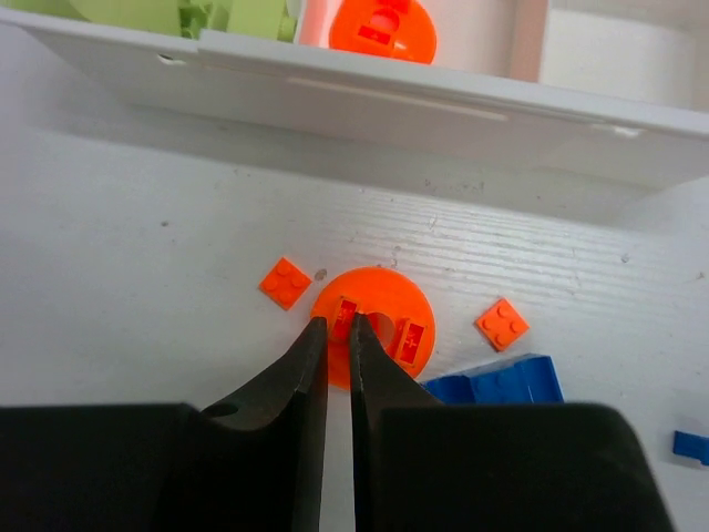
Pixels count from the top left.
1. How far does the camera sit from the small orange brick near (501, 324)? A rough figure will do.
18 cm
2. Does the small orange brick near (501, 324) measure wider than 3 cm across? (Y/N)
N
